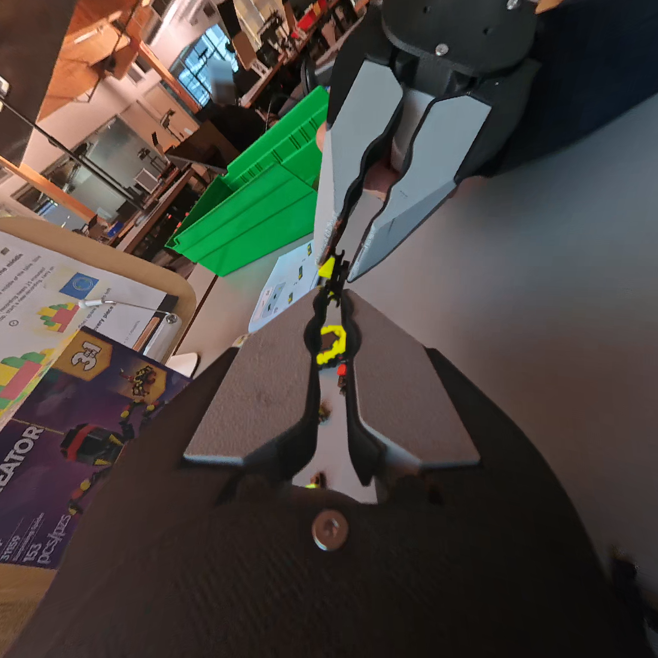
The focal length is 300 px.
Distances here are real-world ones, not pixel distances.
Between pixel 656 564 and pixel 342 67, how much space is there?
232mm

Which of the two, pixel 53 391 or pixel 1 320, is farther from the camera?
pixel 1 320

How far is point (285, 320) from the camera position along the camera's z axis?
0.11 m

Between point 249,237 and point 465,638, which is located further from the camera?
point 249,237

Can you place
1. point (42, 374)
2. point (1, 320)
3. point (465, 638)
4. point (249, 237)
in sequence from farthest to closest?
point (249, 237) → point (1, 320) → point (42, 374) → point (465, 638)

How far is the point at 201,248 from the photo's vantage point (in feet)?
1.60

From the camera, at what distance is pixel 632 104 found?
0.20 meters

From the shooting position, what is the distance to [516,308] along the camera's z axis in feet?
0.58

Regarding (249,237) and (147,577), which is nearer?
(147,577)

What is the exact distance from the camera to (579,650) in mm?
40

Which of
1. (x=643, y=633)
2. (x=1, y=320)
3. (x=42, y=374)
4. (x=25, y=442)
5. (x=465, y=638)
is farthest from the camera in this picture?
(x=1, y=320)

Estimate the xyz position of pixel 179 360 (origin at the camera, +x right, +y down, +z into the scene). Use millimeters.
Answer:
(-221, 45, 453)

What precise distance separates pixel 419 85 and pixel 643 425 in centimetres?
18.5

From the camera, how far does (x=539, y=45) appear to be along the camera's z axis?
7.85 inches

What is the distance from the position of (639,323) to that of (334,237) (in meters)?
0.15

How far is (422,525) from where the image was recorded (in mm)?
51

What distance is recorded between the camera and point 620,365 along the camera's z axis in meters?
0.13

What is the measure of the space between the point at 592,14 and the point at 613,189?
0.392 ft

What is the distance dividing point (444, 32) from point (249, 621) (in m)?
0.21

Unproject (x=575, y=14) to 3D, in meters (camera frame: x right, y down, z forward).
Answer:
(0.164, -0.209, 0.189)

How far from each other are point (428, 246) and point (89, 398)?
11.51 inches

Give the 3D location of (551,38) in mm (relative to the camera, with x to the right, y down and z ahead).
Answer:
(153, -200, 196)

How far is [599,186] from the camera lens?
185 mm
